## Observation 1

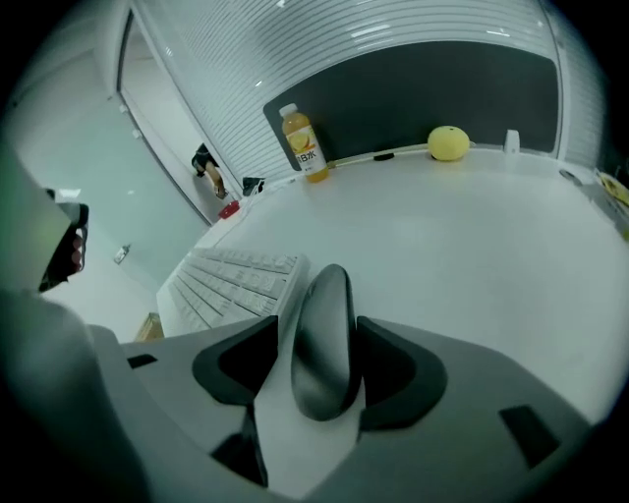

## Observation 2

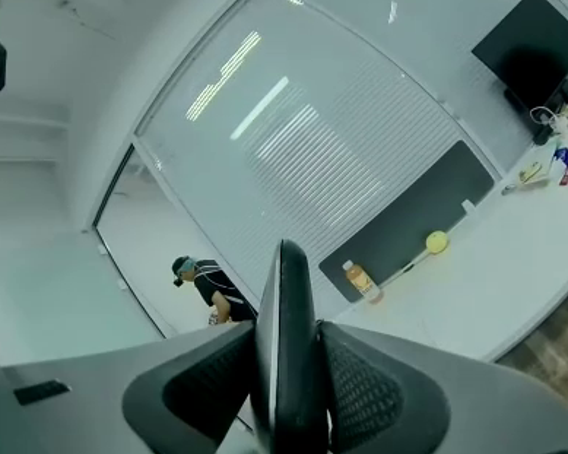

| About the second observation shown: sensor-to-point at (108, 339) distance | 42.5 in |
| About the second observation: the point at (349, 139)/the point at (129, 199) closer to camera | The point at (349, 139) |
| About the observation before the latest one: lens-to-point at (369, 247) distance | 6.3 in |
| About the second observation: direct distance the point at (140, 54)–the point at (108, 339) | 73.8 in |
